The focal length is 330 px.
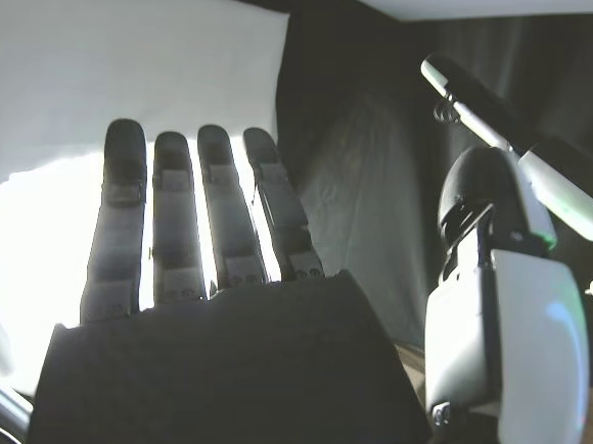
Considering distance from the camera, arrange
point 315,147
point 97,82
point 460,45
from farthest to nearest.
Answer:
point 315,147, point 460,45, point 97,82

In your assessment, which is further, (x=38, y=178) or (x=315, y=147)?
(x=315, y=147)

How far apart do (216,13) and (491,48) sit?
1.676ft

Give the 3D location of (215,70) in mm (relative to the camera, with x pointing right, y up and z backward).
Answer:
(-143, 266, -575)

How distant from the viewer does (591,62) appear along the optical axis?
1.734ft

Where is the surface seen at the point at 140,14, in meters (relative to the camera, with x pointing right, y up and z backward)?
(-0.219, 0.292, -0.456)

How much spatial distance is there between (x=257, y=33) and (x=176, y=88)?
0.632ft

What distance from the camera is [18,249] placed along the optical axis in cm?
48.9

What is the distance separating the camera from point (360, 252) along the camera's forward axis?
3.052 feet

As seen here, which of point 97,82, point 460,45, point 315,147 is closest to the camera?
point 97,82

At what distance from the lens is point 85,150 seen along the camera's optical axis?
1.583ft

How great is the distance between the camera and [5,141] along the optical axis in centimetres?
41.1

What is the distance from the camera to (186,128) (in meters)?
0.578

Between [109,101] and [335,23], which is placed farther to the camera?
[335,23]

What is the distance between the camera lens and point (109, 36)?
1.453 ft

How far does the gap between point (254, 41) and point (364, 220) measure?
0.505 meters

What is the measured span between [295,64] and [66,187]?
53.0 cm

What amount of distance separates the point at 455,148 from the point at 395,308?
1.650ft

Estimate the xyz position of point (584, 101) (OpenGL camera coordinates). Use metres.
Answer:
(0.518, 0.218, -0.552)

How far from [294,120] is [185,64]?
0.347 metres

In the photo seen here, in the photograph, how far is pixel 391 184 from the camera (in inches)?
31.28

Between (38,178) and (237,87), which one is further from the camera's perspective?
(237,87)

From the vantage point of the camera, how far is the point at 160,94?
1.719ft
